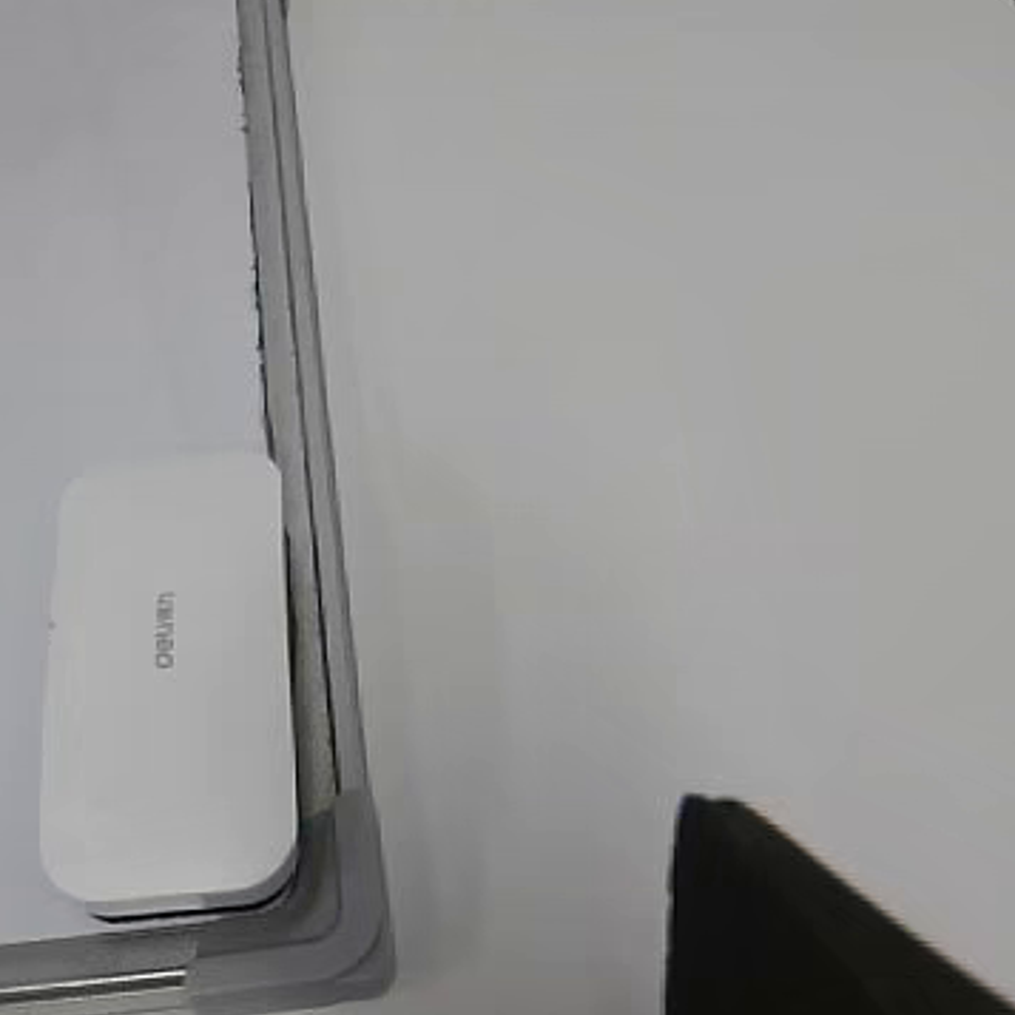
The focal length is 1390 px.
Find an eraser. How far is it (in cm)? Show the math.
Pixel: (166, 686)
Opposite edges: (45, 692), (292, 682)
Size in pixels = √((292 - 45)² + (692 - 682)²) = 247 px
Physical size ≈ 6.1 cm
Distance from the camera = focal length × physical size / size in pixels = 1390 × 6.1 / 247 = 34.3 cm
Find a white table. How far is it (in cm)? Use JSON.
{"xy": [740, 405], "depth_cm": 41.7}
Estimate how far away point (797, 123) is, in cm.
48.5
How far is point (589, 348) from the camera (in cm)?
43.4
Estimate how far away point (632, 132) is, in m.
0.49
